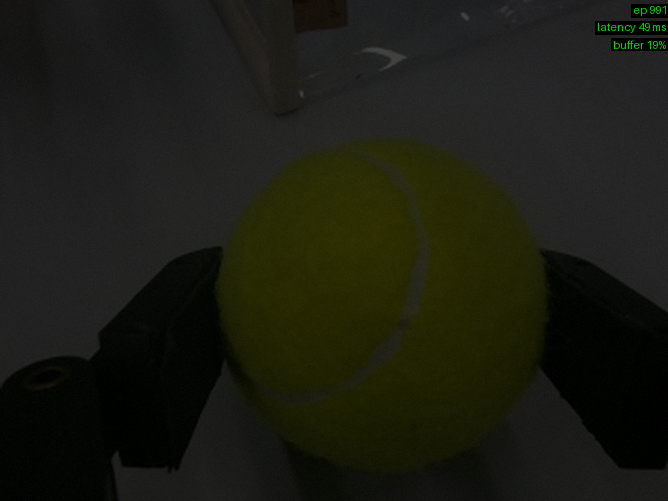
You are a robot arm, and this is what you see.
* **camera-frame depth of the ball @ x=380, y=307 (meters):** 0.058
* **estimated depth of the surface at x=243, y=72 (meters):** 0.179
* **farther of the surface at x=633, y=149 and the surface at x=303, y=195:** surface at x=633, y=149
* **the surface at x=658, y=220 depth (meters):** 0.139
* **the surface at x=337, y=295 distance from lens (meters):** 0.061
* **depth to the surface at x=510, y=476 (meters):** 0.111
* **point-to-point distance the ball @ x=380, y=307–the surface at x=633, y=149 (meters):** 0.139
